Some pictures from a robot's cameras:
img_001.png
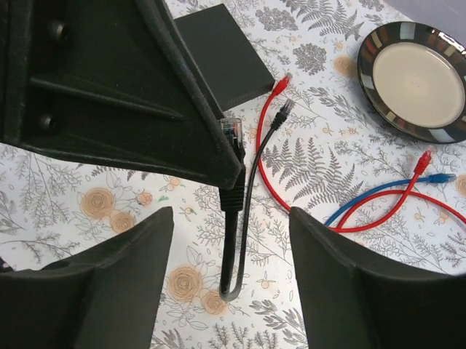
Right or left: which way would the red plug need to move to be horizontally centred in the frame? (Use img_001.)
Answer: Left
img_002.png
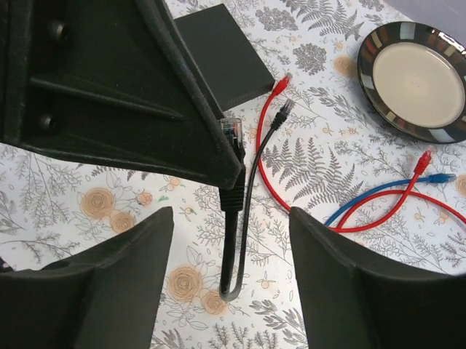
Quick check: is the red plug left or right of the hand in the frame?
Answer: Right
